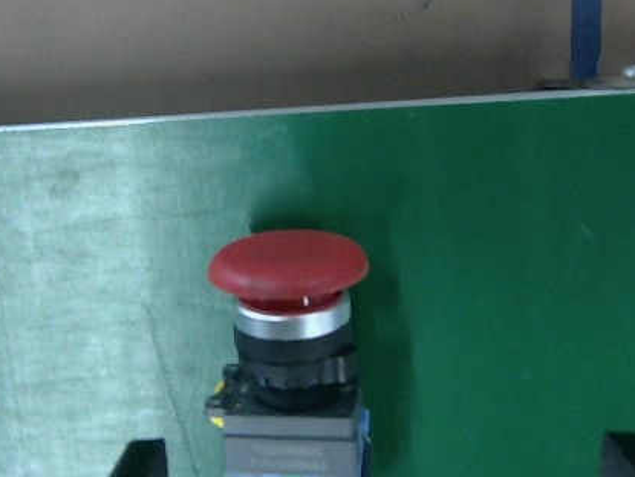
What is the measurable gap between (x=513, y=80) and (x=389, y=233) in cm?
9.0

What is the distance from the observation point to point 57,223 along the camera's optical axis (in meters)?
0.20

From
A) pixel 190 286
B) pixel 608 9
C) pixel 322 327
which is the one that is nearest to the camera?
pixel 322 327

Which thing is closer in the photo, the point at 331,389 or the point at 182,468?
the point at 331,389

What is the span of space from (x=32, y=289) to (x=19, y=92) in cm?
9.3

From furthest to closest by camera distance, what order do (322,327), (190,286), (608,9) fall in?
(608,9) > (190,286) > (322,327)

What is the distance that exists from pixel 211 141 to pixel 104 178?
0.105 feet

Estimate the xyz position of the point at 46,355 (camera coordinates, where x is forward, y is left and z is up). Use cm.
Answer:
(20.9, 7.8, -3.4)

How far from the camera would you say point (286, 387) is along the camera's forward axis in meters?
0.18

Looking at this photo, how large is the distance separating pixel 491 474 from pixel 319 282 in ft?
0.26

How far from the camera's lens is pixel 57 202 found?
0.20 m

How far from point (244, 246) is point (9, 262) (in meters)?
0.07

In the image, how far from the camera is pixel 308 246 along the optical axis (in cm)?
18.5

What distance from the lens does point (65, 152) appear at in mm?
195

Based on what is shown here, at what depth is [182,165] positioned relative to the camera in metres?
0.19

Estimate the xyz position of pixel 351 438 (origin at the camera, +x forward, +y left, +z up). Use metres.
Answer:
(0.177, -0.008, -0.049)

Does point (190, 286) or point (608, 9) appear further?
point (608, 9)

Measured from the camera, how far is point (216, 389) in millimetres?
206

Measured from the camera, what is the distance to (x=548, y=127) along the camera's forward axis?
182 mm

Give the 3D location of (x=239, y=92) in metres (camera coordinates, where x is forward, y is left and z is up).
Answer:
(0.254, 0.028, 0.053)

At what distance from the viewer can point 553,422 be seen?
20.1 cm

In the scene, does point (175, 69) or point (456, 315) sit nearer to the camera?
point (456, 315)
